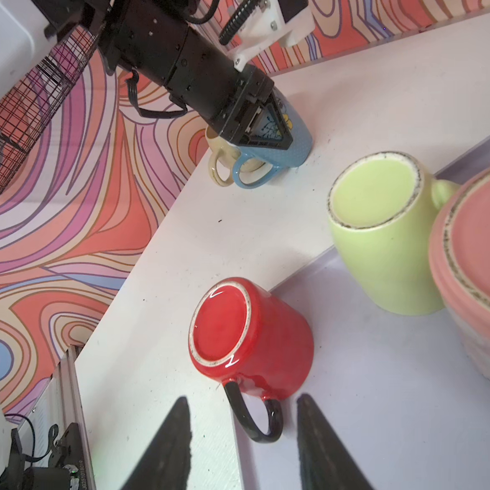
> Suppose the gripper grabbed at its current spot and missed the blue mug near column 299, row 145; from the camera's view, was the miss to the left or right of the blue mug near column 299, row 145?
Left.
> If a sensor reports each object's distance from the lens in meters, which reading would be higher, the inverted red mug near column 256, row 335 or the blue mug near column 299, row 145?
The blue mug.
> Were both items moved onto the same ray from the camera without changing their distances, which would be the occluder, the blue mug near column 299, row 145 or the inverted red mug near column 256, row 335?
The inverted red mug.
